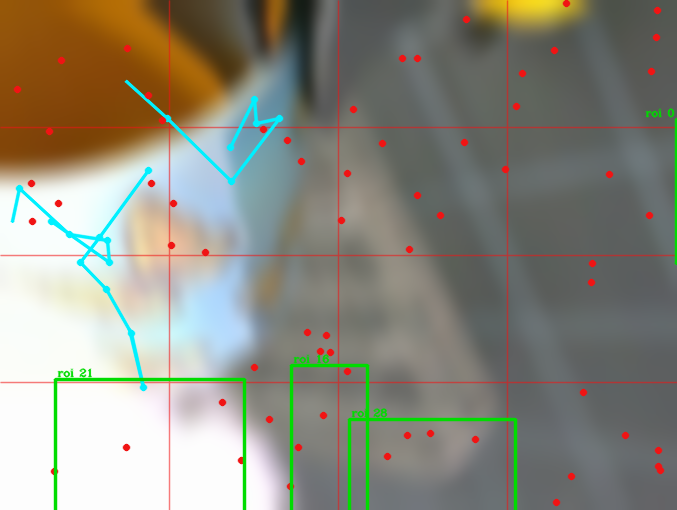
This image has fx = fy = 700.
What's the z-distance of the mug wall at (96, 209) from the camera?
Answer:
~3.9 inches
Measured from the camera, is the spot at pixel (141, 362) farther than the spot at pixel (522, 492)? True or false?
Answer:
false
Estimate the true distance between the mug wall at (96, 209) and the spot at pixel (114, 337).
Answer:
~2.1 inches
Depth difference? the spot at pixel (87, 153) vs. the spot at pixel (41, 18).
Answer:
~0.9 inches
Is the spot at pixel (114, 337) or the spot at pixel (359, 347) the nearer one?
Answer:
the spot at pixel (114, 337)
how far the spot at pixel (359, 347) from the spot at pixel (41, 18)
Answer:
~21.2 inches
